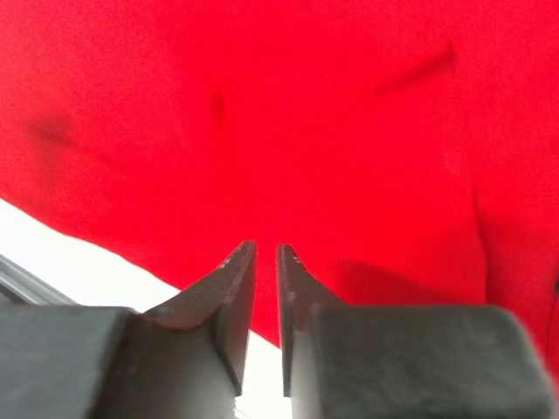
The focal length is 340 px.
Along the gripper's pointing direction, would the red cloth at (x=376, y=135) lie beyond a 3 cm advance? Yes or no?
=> yes
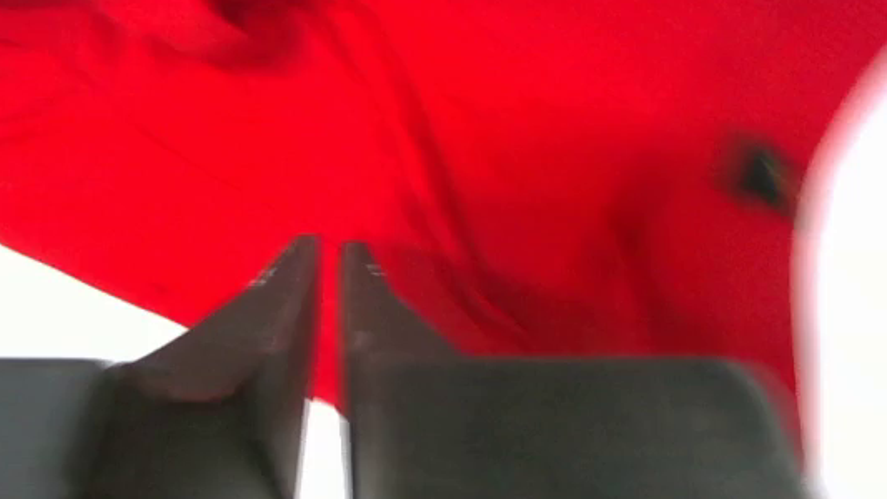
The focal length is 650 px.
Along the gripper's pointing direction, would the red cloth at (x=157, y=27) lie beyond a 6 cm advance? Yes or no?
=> yes
